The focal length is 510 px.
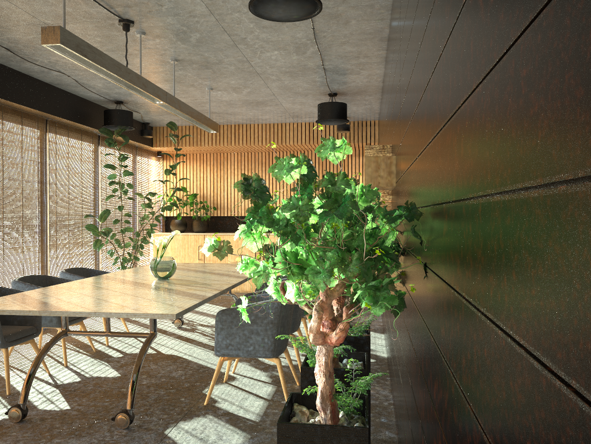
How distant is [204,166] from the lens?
11.7m

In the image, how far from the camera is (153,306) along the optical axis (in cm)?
399

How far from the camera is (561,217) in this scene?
57cm

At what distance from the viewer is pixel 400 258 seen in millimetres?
3424

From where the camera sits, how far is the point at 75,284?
5.27 metres

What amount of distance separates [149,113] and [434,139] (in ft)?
27.5

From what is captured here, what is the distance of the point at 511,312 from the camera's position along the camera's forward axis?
2.54ft

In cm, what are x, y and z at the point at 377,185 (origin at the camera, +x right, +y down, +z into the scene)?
(64, -29, 399)

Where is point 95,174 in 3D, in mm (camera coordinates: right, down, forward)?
(-3465, -815, 8867)

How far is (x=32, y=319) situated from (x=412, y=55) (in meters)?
4.67

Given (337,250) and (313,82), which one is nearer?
(337,250)

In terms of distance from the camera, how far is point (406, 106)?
289 cm

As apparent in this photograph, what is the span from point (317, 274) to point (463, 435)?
720mm

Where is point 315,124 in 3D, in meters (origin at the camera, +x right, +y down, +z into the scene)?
(0.39, -1.93, 10.15)

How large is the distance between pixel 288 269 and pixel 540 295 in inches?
52.0

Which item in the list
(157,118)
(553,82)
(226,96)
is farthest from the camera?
(157,118)

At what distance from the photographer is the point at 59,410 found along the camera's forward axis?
431 cm

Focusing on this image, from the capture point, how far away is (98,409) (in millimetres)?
4334

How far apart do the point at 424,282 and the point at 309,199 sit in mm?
588

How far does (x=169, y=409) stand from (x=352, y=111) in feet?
20.7

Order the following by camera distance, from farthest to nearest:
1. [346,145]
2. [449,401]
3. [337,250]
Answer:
1. [346,145]
2. [337,250]
3. [449,401]

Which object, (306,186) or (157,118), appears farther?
(157,118)
